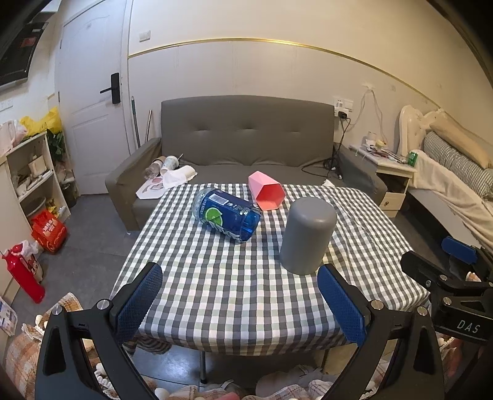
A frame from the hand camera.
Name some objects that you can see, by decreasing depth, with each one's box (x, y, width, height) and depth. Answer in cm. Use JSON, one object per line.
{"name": "white nightstand", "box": [349, 145, 67, 73], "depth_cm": 115.2}
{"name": "gray sofa", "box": [106, 95, 281, 136], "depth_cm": 112.5}
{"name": "blue plastic bottle", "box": [193, 187, 68, 55], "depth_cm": 29.3}
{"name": "gray cylindrical container", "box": [280, 197, 57, 78], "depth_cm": 22.1}

